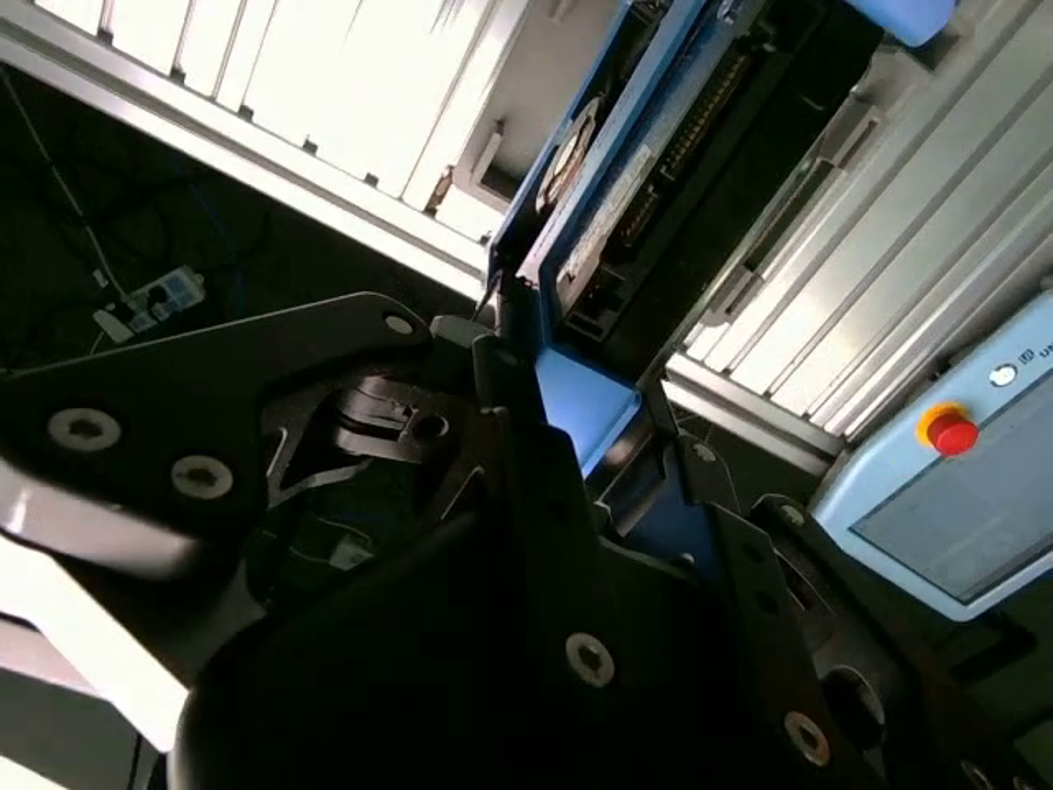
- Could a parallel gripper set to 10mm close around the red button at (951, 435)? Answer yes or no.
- no
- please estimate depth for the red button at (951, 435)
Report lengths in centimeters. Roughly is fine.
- Somewhere near 44cm.
